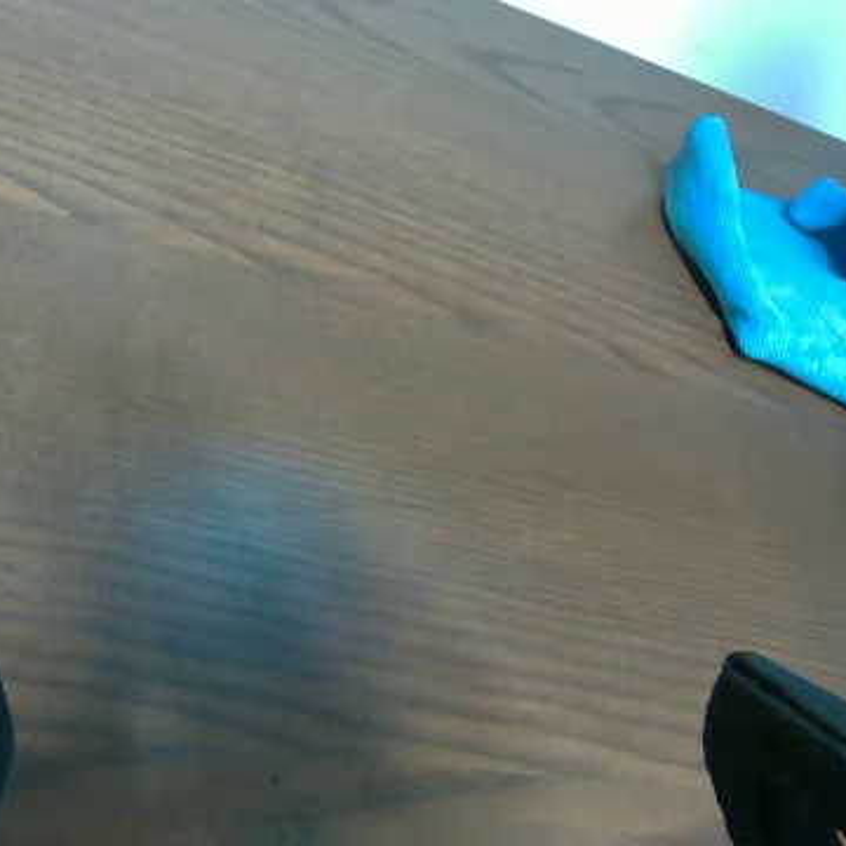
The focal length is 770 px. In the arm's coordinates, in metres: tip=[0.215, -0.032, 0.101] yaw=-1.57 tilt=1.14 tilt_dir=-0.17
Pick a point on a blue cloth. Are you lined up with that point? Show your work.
Blue cloth: pixel (804, 262)
Where the gripper would land, going straight down: (161, 840)
Error right in the image: about 0.315 m
Error up in the image: about 0.310 m
Image right, in the arm's axes = (cos(yaw), sin(yaw)) = (cos(-1.57), sin(-1.57)) = (0.001, -1.000)
Image up, in the arm's axes = (-sin(yaw), cos(yaw)) = (1.000, 0.001)
Move = error right * image right + error up * image up = 0.315 * (0.001, -1.000) + 0.310 * (1.000, 0.001) = (0.310, -0.315) m
New position = tip + move = (0.215, -0.032) + (0.310, -0.315) = (0.525, -0.347) m
Length of the move = sqrt(0.310^2 + (-0.315)^2) = 0.442 m
Lined up (within 0.02 m)? 0.442 >= 0.02, so no
